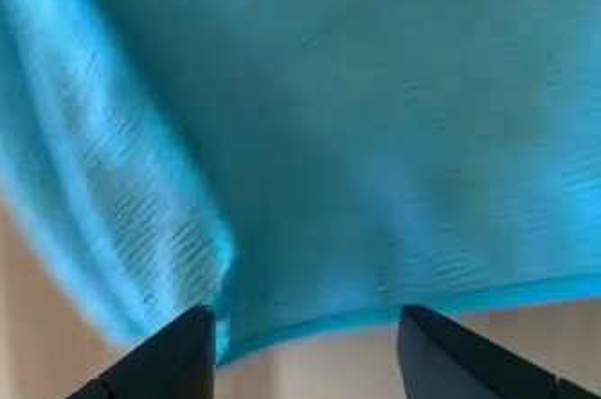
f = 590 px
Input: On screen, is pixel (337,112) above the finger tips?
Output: yes
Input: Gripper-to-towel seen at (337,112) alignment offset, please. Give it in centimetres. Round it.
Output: right by 1; up by 4
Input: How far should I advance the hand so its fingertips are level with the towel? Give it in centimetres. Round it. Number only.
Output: 4
